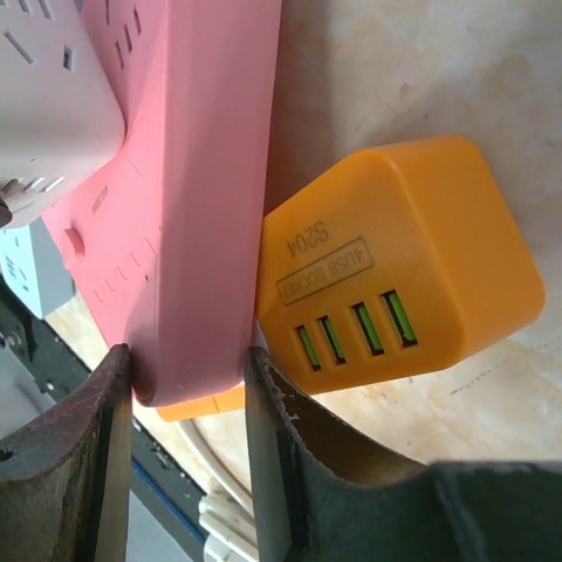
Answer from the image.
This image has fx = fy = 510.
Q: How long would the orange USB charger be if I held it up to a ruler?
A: From one end to the other, the orange USB charger is roughly 2.6 inches.
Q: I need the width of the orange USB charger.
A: To grasp the orange USB charger, the gripper must open about 1.8 inches.
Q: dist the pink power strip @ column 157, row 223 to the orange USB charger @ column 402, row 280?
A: Between the pink power strip @ column 157, row 223 and the orange USB charger @ column 402, row 280, the distance is 2.1 inches.
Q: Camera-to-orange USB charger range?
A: Seen from the camera, the orange USB charger lies at a depth of 4.0 inches.
